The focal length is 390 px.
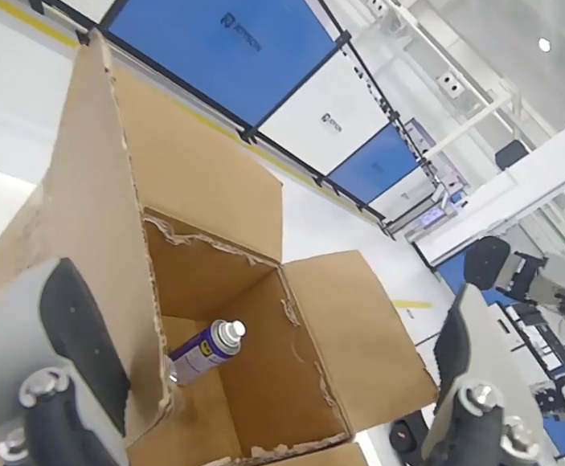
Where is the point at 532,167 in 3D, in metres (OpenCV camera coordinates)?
(3.173, -0.830, 5.007)

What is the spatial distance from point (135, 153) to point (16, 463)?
32.4 centimetres

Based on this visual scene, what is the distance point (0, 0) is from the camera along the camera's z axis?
180.4cm

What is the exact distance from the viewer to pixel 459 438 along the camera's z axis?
0.072m

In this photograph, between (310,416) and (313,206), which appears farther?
(313,206)

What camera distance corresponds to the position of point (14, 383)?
75 mm

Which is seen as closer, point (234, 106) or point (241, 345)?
point (241, 345)

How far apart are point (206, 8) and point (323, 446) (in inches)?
98.38

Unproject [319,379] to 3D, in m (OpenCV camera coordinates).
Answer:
(0.044, 0.173, 0.440)

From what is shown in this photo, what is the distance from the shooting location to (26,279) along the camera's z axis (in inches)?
3.46

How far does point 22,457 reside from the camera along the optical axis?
7.2 centimetres

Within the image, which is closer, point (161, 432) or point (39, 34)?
point (161, 432)

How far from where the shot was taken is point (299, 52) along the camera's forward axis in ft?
9.067

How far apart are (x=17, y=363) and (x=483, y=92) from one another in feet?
23.054

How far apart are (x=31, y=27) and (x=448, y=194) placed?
192.95 inches

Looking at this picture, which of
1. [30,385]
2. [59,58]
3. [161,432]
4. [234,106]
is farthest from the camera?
[234,106]

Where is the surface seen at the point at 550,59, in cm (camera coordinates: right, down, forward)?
(378.4, -246.8, 561.0)

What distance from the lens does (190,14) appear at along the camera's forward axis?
7.484ft

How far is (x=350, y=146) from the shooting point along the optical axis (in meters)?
3.817

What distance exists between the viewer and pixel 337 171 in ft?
13.291

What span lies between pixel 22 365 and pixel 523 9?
23.638 feet

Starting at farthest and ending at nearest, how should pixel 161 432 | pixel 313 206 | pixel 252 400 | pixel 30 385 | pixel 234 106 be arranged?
pixel 313 206
pixel 234 106
pixel 252 400
pixel 161 432
pixel 30 385

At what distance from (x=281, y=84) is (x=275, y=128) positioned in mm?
408
